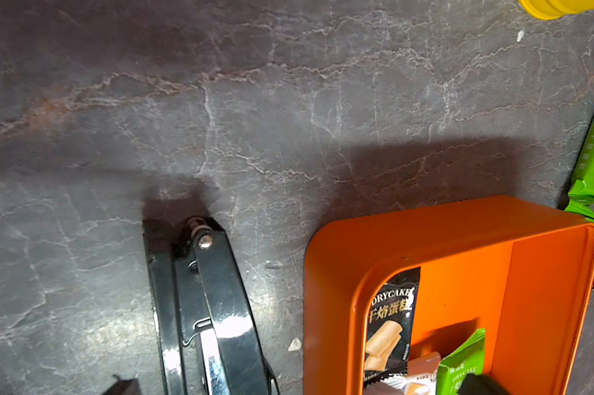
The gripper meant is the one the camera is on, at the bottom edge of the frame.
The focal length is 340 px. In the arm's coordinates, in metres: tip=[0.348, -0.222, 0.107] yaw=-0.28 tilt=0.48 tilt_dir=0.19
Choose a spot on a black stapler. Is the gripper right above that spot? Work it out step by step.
Black stapler: at (201, 304)
Spot straight below the gripper: (240, 283)
Offset right in the picture ≈ -0.018 m
Offset up in the picture ≈ -0.005 m
Picture right, in the arm's axes = (cos(yaw), sin(yaw)) = (cos(-0.28), sin(-0.28)) = (0.961, -0.276)
Picture up, in the arm's axes = (-sin(yaw), cos(yaw)) = (0.276, 0.961)
Move = offset right × picture right + offset up × picture up = -0.018 × (0.961, -0.276) + (-0.005) × (0.276, 0.961) = (-0.019, 0.000) m
New position = tip + move = (0.348, -0.222) + (-0.019, 0.000) = (0.329, -0.222) m
Length of the move = √((-0.019)² + 0.000²) = 0.019 m
Lined up (within 0.02 m)? 0.019 < 0.02, so yes
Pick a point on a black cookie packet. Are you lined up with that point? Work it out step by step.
Black cookie packet: at (394, 302)
Spot straight below the gripper: (240, 283)
Offset right in the picture ≈ 0.084 m
Offset up in the picture ≈ -0.026 m
Picture right, in the arm's axes = (cos(yaw), sin(yaw)) = (cos(-0.28), sin(-0.28)) = (0.961, -0.276)
Picture up, in the arm's axes = (-sin(yaw), cos(yaw)) = (0.276, 0.961)
Move = offset right × picture right + offset up × picture up = 0.084 × (0.961, -0.276) + (-0.026) × (0.276, 0.961) = (0.074, -0.048) m
New position = tip + move = (0.348, -0.222) + (0.074, -0.048) = (0.422, -0.270) m
Length of the move = √(0.074² + (-0.048)²) = 0.088 m
Lined up (within 0.02 m)? 0.088 ≥ 0.02, so no
